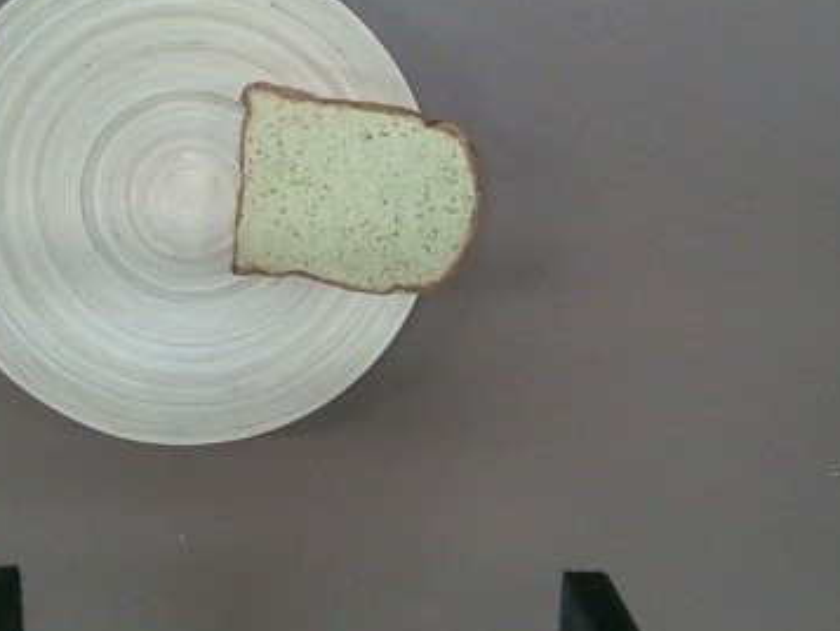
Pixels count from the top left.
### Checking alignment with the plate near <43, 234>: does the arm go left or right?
left

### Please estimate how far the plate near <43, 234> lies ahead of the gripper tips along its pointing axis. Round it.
39 centimetres

